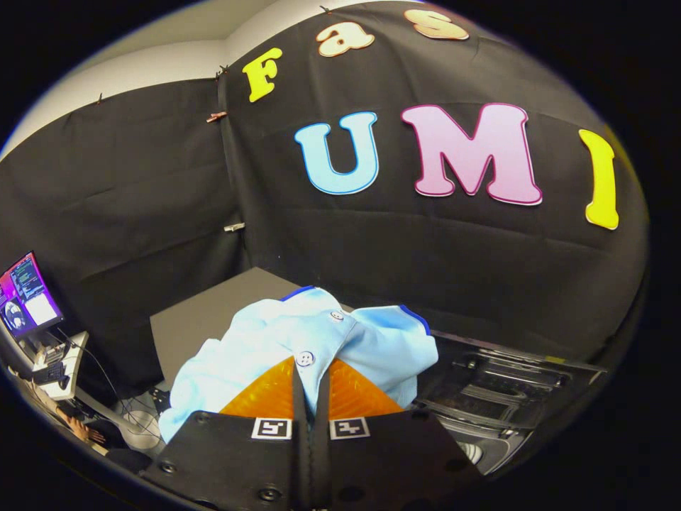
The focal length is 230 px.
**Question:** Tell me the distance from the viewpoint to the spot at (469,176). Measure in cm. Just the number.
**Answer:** 52.2

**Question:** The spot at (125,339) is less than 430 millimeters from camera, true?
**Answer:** No

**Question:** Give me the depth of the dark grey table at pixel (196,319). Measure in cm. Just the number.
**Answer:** 37.3

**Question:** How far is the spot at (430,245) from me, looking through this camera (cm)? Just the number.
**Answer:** 69.1

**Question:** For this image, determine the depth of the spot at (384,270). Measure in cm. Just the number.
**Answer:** 83.4

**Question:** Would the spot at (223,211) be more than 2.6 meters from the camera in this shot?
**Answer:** No

